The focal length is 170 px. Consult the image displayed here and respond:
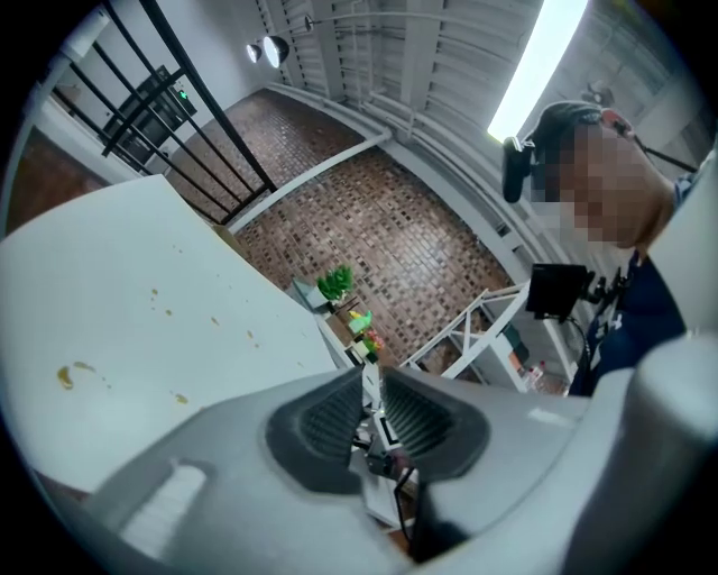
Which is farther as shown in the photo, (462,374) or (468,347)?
(462,374)

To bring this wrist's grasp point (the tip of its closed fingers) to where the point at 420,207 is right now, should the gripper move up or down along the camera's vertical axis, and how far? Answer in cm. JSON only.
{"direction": "up", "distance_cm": 82.9}

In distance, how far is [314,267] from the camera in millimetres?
1533

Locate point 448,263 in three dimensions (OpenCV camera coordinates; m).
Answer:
(0.773, -0.177, 1.501)

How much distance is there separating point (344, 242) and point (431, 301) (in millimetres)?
965

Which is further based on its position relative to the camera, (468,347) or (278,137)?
(278,137)

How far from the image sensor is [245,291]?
403 millimetres

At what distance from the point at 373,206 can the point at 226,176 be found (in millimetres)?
2387

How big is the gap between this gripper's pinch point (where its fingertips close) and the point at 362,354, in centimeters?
100.0

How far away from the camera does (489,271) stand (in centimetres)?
147.0

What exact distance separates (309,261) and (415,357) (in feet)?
4.185

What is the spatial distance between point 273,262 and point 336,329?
109.8 cm

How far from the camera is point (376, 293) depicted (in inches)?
57.77

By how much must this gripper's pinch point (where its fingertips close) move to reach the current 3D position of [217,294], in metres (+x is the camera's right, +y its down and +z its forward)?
(-0.326, -0.026, 0.181)

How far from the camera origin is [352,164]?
1770mm

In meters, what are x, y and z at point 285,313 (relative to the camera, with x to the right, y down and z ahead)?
(-0.281, 0.111, 0.550)

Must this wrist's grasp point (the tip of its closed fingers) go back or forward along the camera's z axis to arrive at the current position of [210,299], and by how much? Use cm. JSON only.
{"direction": "forward", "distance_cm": 15.5}

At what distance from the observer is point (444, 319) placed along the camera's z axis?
1.403 m

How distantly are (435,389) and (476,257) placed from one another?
71.15 inches

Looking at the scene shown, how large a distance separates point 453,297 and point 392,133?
2073mm

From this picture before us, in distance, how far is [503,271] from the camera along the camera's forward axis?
146.2 cm

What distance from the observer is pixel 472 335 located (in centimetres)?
97.4

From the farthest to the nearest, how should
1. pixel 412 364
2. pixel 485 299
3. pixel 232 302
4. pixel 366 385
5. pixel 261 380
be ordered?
pixel 485 299, pixel 412 364, pixel 366 385, pixel 232 302, pixel 261 380

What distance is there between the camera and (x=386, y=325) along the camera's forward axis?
1412 millimetres

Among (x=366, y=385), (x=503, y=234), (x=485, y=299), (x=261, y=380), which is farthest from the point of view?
(x=503, y=234)

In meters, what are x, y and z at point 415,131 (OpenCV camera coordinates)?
(0.535, -1.629, 1.435)
